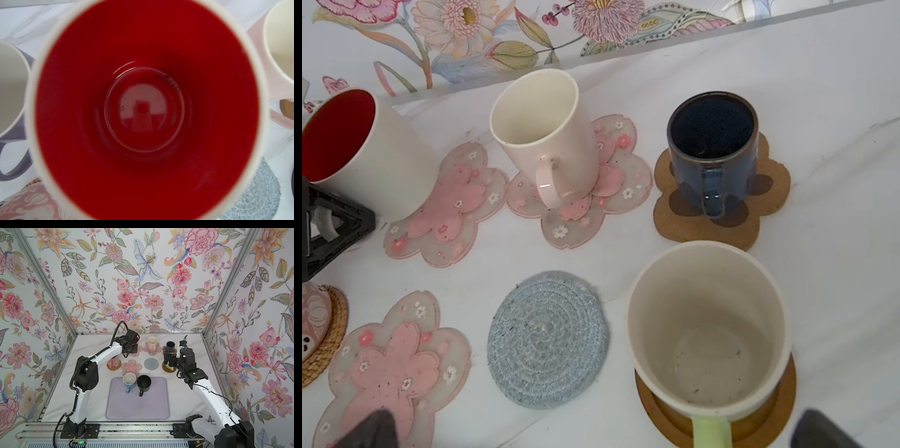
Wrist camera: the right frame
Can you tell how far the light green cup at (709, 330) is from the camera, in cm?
29.0 cm
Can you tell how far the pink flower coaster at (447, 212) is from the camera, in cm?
45.1 cm
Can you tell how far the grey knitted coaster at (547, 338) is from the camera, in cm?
33.7 cm
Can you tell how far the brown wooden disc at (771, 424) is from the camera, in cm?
25.9 cm
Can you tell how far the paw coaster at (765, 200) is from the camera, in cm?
33.7 cm
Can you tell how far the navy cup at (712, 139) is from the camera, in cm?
33.5 cm
